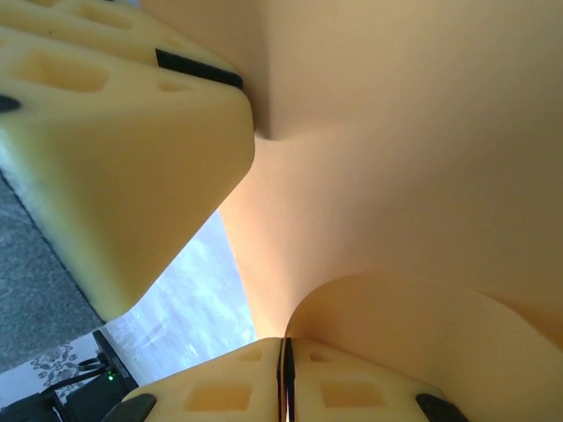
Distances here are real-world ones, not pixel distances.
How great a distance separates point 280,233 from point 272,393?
0.033 meters

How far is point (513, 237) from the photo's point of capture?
0.147 feet

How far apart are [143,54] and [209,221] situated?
5.4 centimetres

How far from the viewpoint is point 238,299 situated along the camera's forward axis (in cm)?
11.5

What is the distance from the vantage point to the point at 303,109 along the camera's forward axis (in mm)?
64

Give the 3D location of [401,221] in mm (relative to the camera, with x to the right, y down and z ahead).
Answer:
(18, 2, 57)

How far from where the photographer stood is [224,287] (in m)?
0.119

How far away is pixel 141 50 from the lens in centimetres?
6.5

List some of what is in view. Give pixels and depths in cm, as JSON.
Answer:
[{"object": "paper", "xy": [427, 175], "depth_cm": 5.0}]

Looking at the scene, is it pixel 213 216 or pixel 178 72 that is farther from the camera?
pixel 213 216

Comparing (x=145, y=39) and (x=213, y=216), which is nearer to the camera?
(x=145, y=39)

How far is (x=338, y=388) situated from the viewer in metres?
0.069

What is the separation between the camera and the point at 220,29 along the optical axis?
7.2 cm

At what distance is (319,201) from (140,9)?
5.9 cm

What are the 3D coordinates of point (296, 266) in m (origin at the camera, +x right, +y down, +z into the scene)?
(0.003, 0.013, 0.083)

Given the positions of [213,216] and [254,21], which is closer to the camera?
[254,21]

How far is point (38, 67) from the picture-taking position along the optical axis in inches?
1.97
